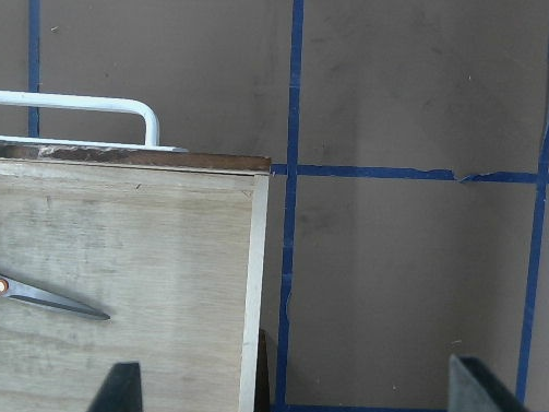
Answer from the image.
far object the spot at pixel 278,12 vs the spot at pixel 219,379 ... the spot at pixel 278,12
closest between the spot at pixel 75,352 and the spot at pixel 322,267 ... the spot at pixel 75,352
measured depth of the spot at pixel 111,166 ... 12.2 inches
the spot at pixel 432,179 depth from viewpoint ... 19.0 inches
distance from camera to the spot at pixel 247,327 ... 12.8 inches
range the spot at pixel 322,267 to the spot at pixel 75,352 ... 9.1 inches
